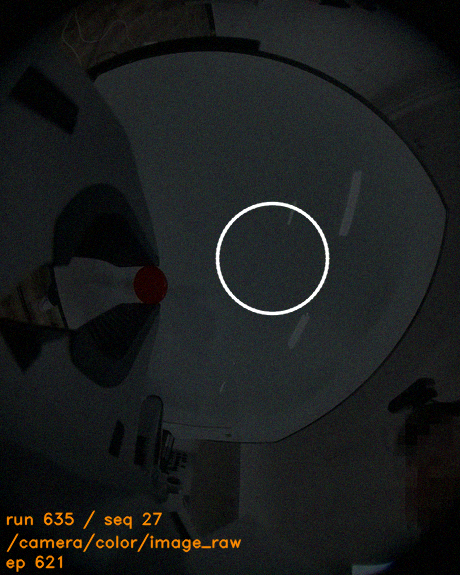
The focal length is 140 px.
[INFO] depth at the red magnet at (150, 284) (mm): 102
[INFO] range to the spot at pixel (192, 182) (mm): 133
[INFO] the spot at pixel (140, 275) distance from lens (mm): 103
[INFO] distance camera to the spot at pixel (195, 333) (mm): 207
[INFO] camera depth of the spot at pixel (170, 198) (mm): 140
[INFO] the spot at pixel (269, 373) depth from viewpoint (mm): 240
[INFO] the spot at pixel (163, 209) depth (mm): 144
